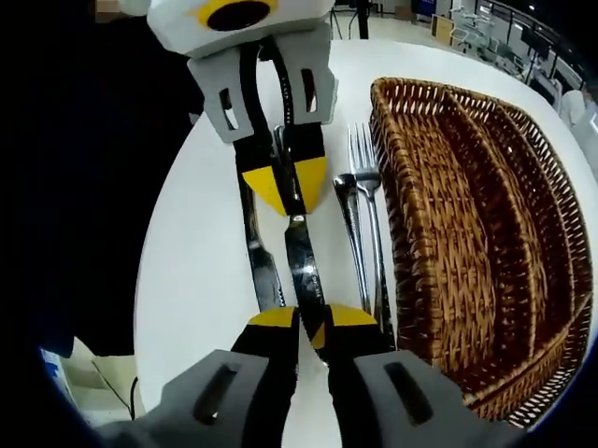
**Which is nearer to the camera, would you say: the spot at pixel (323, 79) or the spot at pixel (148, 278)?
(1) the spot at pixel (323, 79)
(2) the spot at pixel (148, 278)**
(1) the spot at pixel (323, 79)

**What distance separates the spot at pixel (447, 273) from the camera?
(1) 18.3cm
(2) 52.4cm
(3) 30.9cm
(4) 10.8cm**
(4) 10.8cm

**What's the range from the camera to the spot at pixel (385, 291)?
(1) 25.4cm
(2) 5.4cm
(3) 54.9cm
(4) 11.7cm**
(4) 11.7cm

